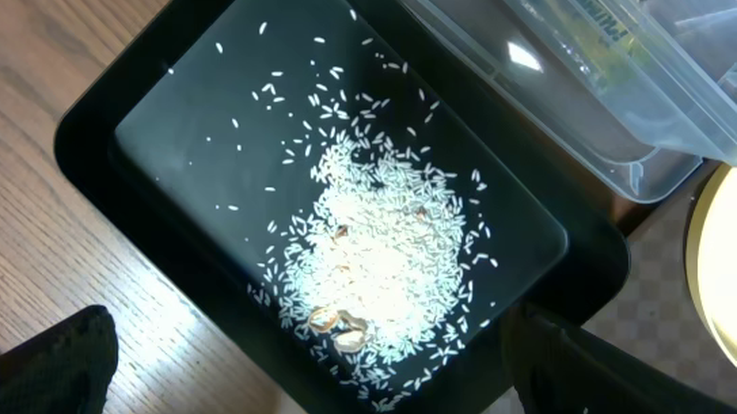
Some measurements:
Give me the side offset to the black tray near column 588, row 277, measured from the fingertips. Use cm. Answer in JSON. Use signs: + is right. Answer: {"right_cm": 16}
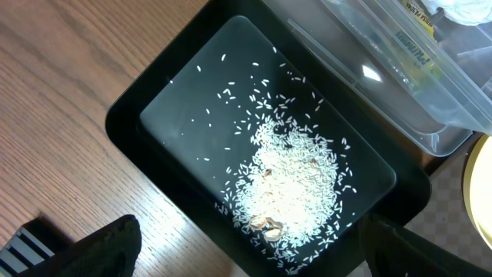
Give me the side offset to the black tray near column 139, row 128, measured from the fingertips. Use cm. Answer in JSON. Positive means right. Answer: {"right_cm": -12}
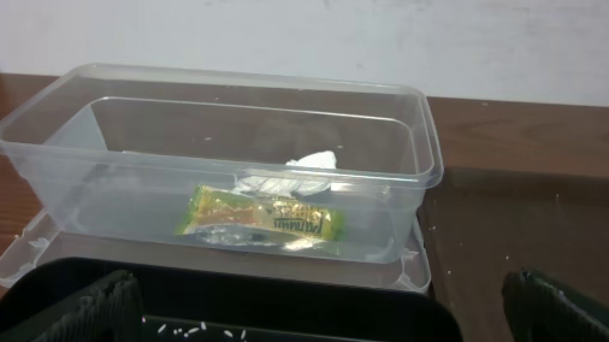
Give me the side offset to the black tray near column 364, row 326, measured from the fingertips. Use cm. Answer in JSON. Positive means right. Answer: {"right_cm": 3}
